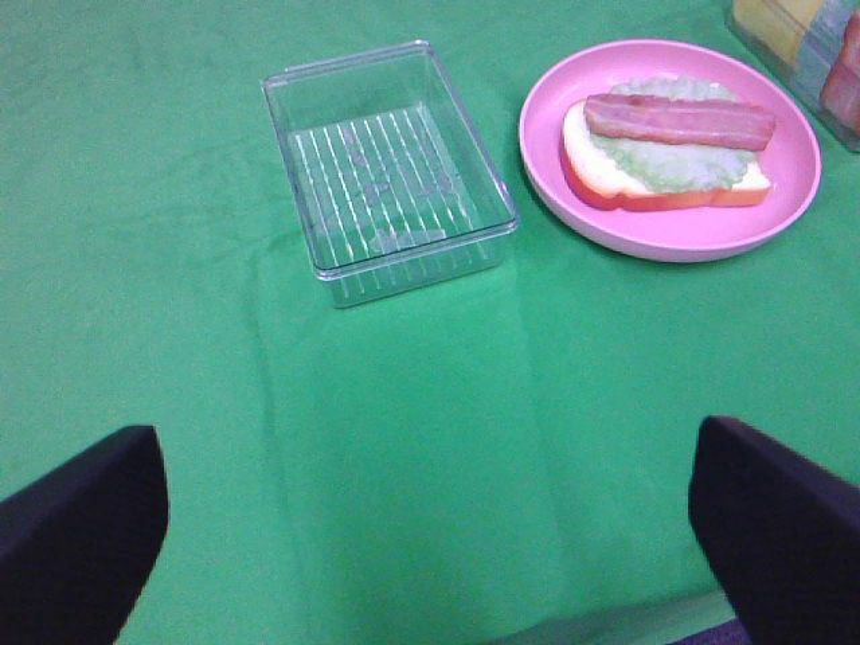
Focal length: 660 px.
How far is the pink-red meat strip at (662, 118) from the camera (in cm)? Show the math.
Real size: about 13.5 cm
Edges: (584, 112), (774, 127)
Size in the image = sqrt((774 - 584)^2 + (127 - 112)^2) = 191 px
Depth = focal length * real size / size in the image = 660 * 13.5 / 191 = 46.6 cm
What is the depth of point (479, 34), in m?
0.599
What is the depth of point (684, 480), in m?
0.374
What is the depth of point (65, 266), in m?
0.464
